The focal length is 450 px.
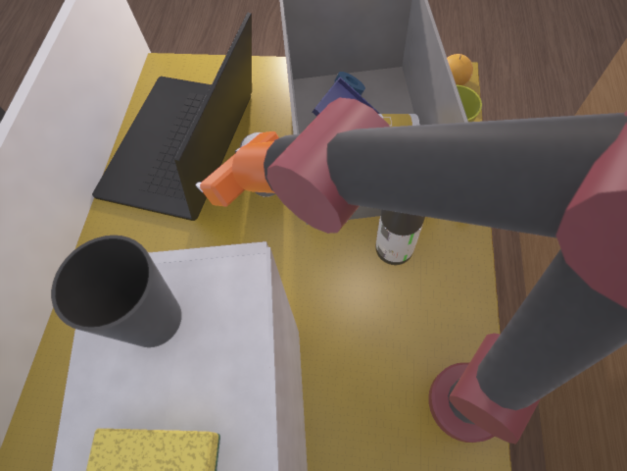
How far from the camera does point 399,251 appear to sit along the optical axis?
75.2 cm

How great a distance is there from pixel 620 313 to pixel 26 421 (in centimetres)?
82.9

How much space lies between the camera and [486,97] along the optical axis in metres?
1.744

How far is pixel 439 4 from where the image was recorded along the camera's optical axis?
2000mm

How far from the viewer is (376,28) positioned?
92.0 cm

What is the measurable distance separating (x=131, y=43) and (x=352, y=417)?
35.98 inches

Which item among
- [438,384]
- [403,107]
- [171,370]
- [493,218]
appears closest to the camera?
[493,218]

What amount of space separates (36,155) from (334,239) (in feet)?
1.723

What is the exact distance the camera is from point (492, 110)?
1714mm

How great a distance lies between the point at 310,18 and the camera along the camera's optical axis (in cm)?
88.2

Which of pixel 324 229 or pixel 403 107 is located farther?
pixel 403 107

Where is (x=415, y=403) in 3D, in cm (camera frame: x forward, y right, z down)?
(69.9, 16.0, 26.3)

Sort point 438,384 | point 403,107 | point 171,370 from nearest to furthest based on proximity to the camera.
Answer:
point 171,370 < point 438,384 < point 403,107

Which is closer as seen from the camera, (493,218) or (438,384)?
(493,218)

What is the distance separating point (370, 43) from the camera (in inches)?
37.47

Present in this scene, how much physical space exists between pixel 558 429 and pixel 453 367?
2.129ft

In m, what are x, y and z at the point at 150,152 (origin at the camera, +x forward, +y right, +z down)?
(0.936, -0.342, -0.173)

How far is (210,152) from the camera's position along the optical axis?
819mm

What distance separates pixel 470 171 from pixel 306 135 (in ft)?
0.578

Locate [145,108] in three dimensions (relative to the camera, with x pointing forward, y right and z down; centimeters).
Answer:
(99.2, -37.3, -28.2)

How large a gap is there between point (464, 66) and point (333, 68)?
280 millimetres

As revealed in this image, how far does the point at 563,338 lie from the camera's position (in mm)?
297

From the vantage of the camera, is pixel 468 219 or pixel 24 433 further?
pixel 24 433
